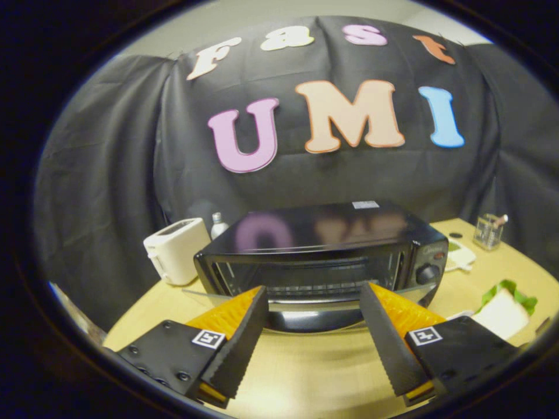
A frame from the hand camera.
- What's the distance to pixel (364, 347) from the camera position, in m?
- Approximately 0.194 metres.
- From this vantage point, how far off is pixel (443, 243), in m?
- About 0.155 metres.
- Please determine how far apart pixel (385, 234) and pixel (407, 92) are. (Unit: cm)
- Roughly 69.8 centimetres in a straight line.
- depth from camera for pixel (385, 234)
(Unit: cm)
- Maybe 19.7 centimetres.
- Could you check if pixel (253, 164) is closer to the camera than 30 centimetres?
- Nope.
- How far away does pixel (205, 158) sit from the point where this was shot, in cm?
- That's 72.9 centimetres.
